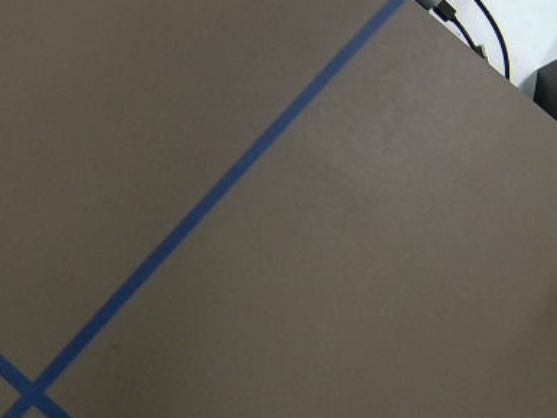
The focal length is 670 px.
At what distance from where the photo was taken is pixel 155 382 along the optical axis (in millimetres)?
457

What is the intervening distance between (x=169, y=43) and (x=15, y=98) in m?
0.117

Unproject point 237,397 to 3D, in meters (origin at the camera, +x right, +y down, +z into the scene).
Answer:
(-0.029, 0.128, 0.466)

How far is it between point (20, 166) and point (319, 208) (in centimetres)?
21.4

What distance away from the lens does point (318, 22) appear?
50.0 cm

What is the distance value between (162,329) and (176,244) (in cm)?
5.9

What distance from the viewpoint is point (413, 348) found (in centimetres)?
48.9

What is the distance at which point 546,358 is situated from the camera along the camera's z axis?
505 mm

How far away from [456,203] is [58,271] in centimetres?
29.1

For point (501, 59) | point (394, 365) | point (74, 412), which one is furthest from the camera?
point (501, 59)

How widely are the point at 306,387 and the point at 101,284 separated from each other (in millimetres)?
158

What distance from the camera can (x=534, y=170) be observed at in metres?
0.517

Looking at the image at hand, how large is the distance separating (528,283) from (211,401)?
0.246m

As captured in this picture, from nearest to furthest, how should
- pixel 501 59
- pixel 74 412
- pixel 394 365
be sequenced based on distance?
pixel 74 412 → pixel 394 365 → pixel 501 59

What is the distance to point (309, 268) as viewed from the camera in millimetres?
482

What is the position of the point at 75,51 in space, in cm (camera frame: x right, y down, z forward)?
(-14.7, -11.4, 46.8)

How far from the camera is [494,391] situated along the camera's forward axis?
1.627 ft

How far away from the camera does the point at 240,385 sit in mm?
467

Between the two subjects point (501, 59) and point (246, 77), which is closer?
point (246, 77)

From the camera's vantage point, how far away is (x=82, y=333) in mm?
453

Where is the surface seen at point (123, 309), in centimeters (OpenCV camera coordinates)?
(-10.6, 6.9, 45.8)

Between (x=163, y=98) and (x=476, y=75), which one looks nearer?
(x=163, y=98)
